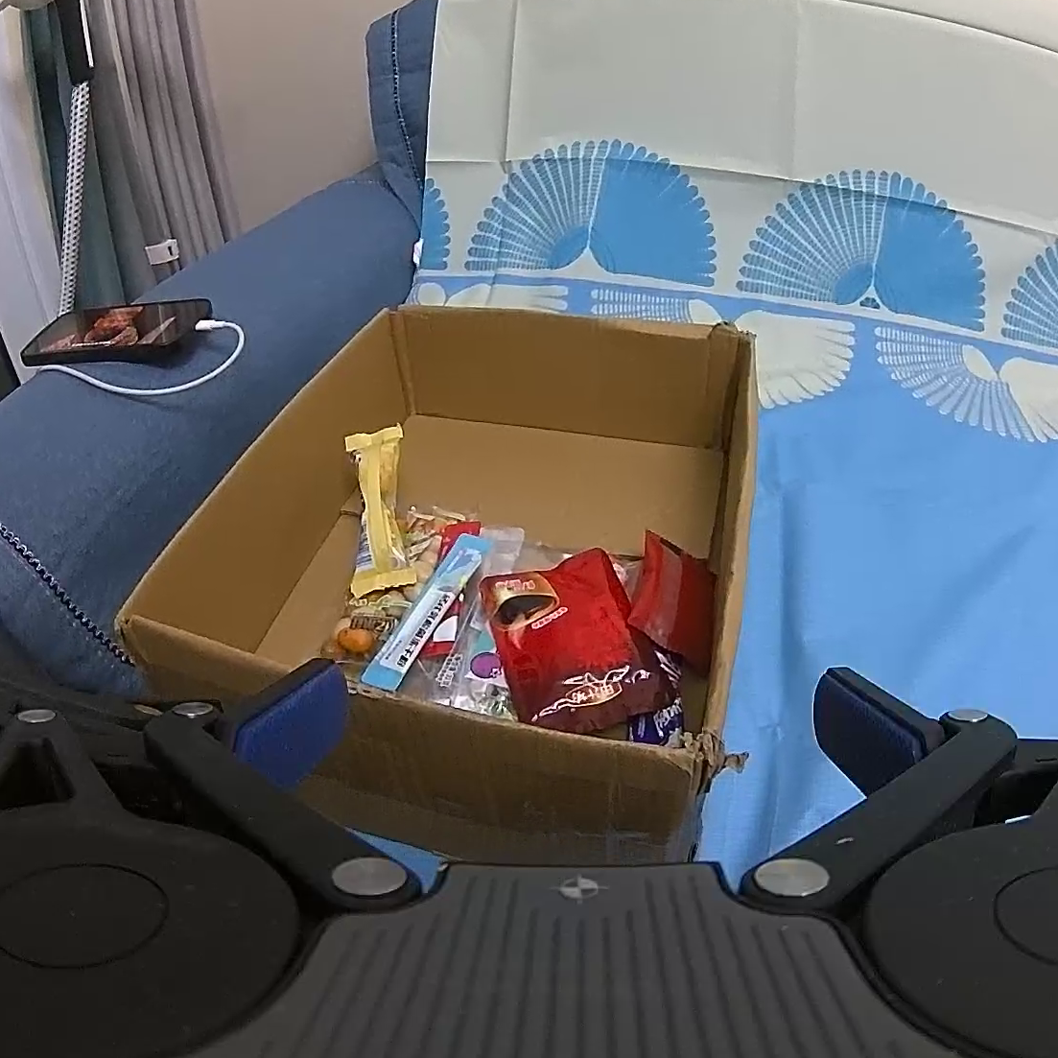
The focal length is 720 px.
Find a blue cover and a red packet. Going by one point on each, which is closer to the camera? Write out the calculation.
Blue cover: at (1020, 547), depth: about 47.1 cm
Red packet: at (575, 639), depth: about 36.1 cm
Depths: 36.1 < 47.1
Closer to the camera: red packet
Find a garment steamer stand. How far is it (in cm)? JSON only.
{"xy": [73, 96], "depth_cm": 59.9}
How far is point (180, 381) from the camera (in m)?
0.439
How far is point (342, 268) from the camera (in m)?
0.637
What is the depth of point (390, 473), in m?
0.439
